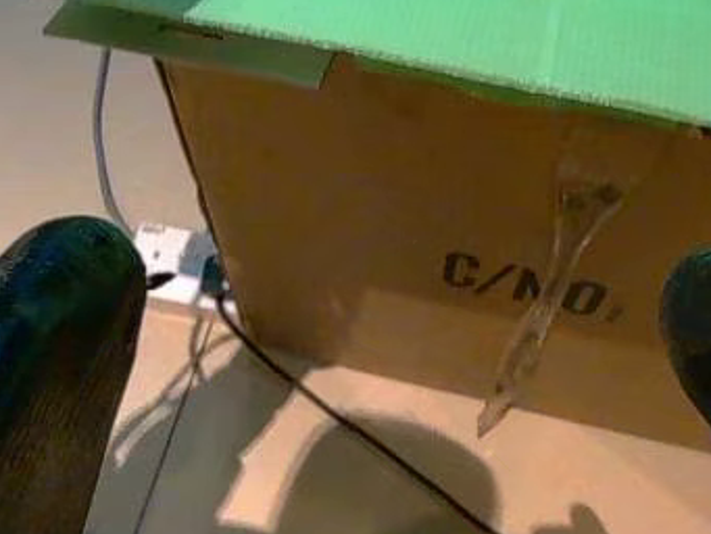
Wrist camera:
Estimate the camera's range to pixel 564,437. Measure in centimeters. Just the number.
77.7
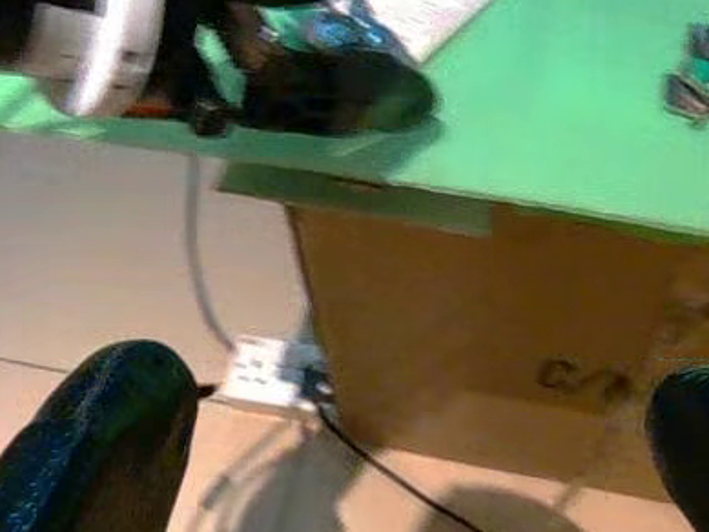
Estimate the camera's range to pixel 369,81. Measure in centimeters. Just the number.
24.9
